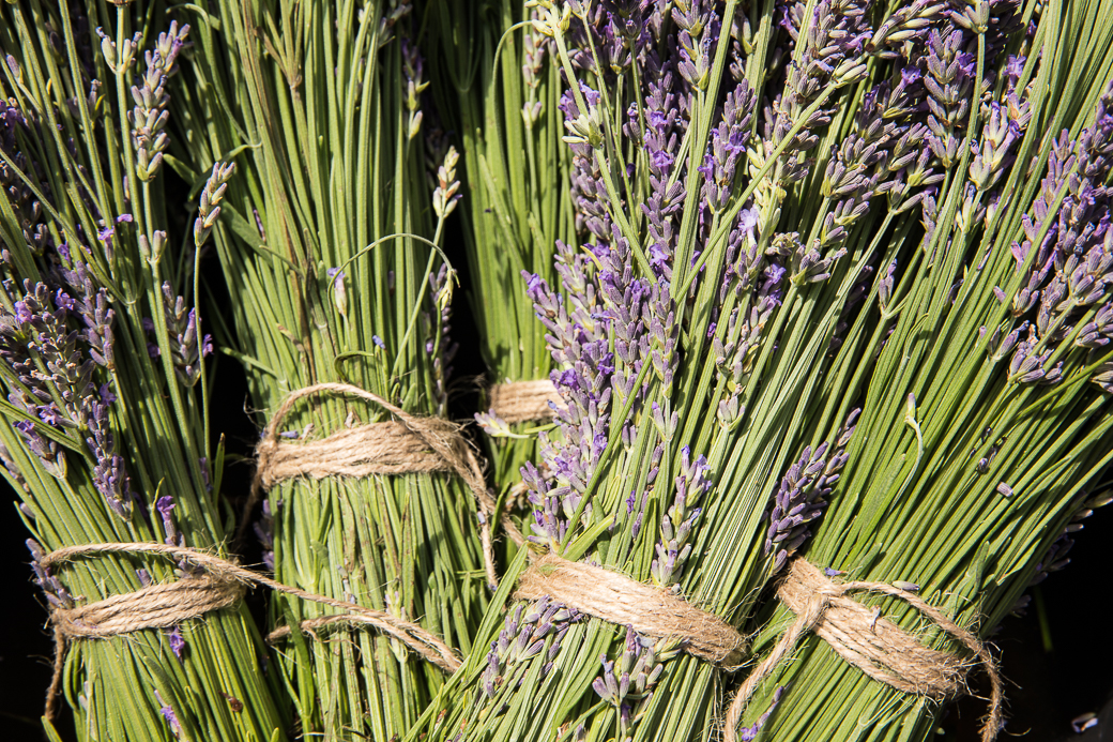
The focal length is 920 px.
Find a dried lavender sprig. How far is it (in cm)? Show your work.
Position in the image: (154, 102)
Edge pixels: (140, 180), (171, 21)
Size in pixels = √((171 - 140)² + (180 - 21)²) = 162 px
True size ≈ 5.2 cm
Distance = focal length × true size / size in pixels = 920 × 5.2 / 162 = 29.5 cm
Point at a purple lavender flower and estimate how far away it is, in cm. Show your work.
Position in the image: (805, 494)
Edge pixels: (773, 568), (855, 410)
Size in pixels = √((855 - 773)² + (568 - 410)²) = 178 px
True size ≈ 5.7 cm
Distance = focal length × true size / size in pixels = 920 × 5.7 / 178 = 29.5 cm
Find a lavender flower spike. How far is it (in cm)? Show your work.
Position in the image: (212, 200)
Edge pixels: (196, 245), (225, 163)
Size in pixels = √((225 - 196)² + (245 - 163)²) = 87 px
True size ≈ 2.9 cm
Distance = focal length × true size / size in pixels = 920 × 2.9 / 87 = 30.7 cm
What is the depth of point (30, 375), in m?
0.287
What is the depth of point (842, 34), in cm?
25.8
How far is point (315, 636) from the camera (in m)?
0.323
